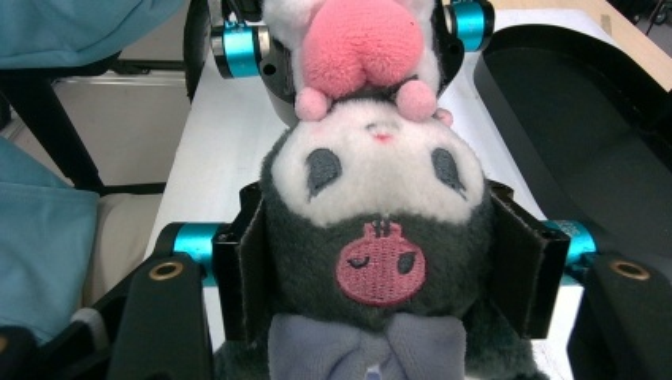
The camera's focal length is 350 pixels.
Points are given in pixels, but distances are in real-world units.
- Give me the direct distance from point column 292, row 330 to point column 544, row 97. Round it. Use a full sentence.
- The actual distance between point column 292, row 330 and point column 544, row 97 is close to 15 inches.
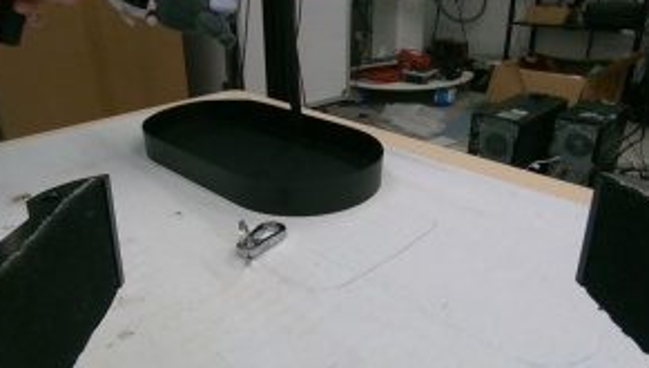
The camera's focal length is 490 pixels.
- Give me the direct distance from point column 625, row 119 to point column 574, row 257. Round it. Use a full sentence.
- The actual distance between point column 625, row 119 and point column 574, row 257 is close to 65 inches.
